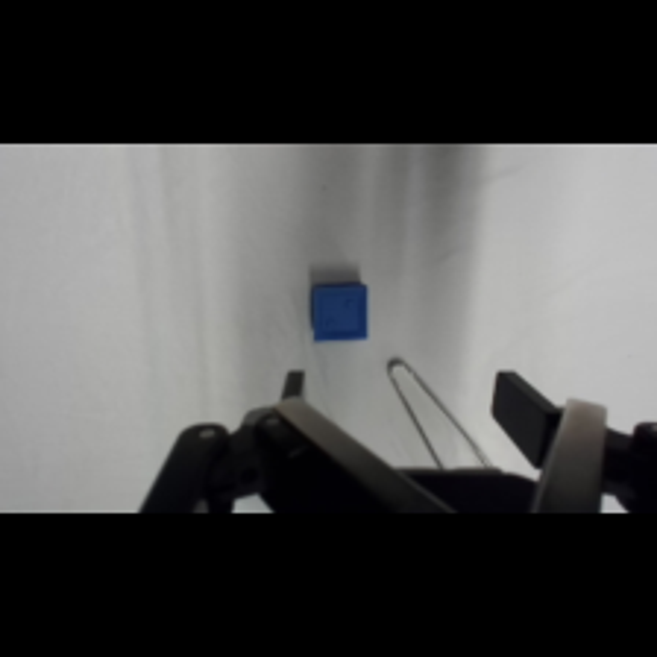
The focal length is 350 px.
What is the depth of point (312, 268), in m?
0.401
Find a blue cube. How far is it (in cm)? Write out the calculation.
Position in the image: (338, 312)
Endpoints: (337, 284), (340, 337)
Size in the image = sqrt((340 - 337)^2 + (337 - 284)^2) = 53 px
True size ≈ 5.5 cm
Distance from the camera = focal length * true size / size in the image = 350 * 5.5 / 53 = 36.3 cm
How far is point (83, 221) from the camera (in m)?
0.375
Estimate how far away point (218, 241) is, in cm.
38.9
